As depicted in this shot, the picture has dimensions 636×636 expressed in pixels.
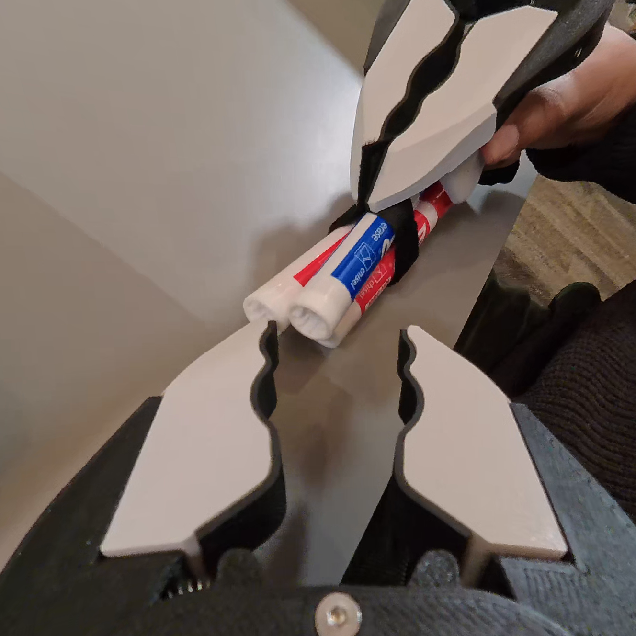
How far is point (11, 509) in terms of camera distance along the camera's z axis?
121 millimetres

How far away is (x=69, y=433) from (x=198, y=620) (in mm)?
112

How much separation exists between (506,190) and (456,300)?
0.128 m

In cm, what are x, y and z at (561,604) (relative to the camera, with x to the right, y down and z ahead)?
(3.5, 4.1, 4.9)

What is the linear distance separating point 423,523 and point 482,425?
2.7 cm

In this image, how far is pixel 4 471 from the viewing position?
4.92 inches

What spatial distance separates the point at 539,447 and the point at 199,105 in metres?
0.224

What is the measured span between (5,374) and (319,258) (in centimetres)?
11.6

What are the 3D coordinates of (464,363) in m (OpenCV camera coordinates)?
(0.041, 0.013, 0.103)

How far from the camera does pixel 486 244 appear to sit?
262mm

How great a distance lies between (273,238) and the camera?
20.0 cm

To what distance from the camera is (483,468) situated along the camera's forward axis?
0.232 ft

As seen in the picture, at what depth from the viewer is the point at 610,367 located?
0.216m

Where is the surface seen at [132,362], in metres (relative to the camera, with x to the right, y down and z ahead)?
(-0.070, 0.018, 0.152)

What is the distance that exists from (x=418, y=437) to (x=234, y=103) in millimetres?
216

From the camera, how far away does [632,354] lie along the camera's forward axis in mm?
225

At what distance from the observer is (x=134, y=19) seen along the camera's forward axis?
22.5 cm

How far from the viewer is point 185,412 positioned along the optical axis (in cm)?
8.9
